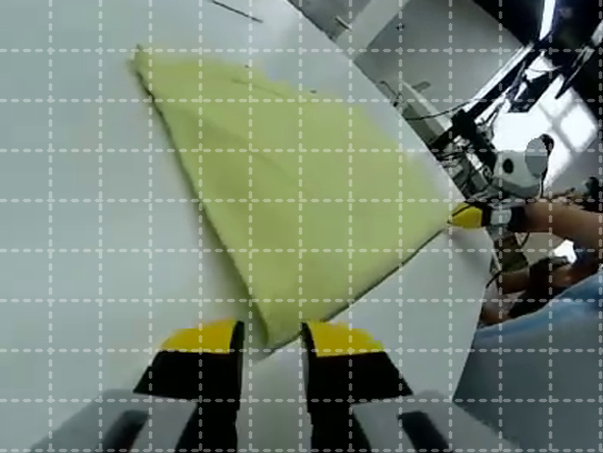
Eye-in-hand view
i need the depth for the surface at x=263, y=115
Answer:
24.2 centimetres
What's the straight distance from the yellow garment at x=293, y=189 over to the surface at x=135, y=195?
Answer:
10.2 centimetres
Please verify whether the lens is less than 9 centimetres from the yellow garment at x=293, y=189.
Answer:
No
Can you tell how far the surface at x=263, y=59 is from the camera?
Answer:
34.2 centimetres
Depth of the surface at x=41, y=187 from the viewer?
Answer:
9.4 centimetres
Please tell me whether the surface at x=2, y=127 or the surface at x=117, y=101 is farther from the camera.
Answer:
The surface at x=117, y=101
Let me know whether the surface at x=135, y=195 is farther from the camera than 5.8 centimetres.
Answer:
Yes
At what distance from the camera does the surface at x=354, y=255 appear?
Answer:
21.2 centimetres
